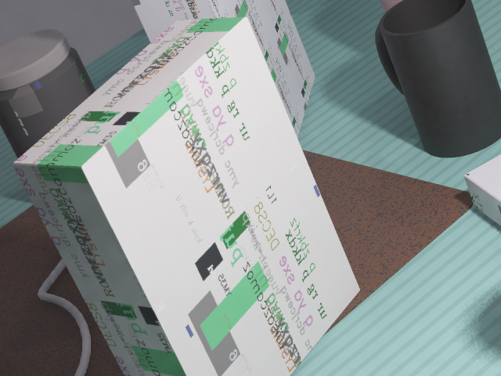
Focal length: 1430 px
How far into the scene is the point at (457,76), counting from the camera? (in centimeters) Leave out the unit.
101.3
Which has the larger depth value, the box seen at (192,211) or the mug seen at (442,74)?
mug
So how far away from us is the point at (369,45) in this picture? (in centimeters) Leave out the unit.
126.4
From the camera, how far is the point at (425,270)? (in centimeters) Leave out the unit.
93.9
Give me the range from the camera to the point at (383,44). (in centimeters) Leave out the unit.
108.5
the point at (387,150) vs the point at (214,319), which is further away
point at (387,150)
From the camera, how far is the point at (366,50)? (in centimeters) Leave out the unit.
125.6
